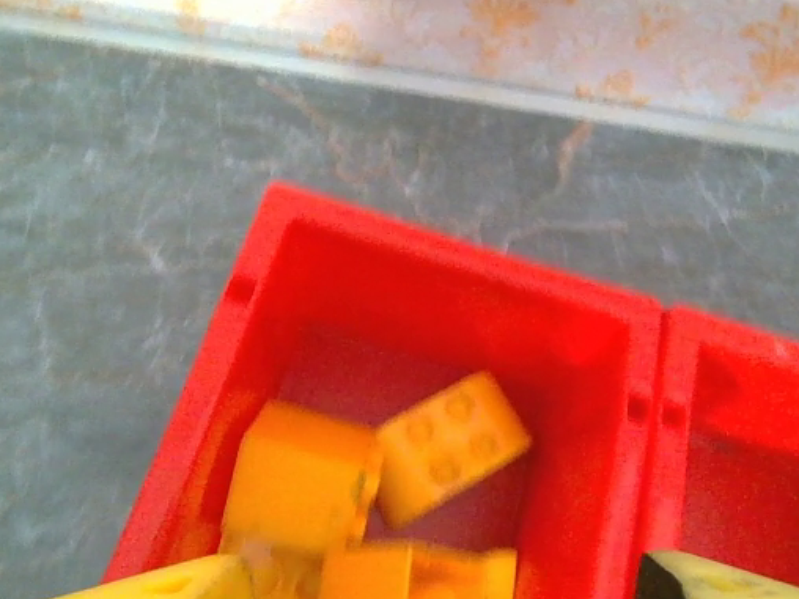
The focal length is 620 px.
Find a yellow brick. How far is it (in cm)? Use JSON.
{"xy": [305, 474], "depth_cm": 18.3}
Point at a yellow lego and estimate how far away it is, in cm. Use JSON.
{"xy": [442, 445], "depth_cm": 21.2}
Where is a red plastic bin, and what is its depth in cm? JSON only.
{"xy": [791, 456], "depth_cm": 24.3}
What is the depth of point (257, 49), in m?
0.28
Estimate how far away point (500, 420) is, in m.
0.22
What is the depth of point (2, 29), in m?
0.27
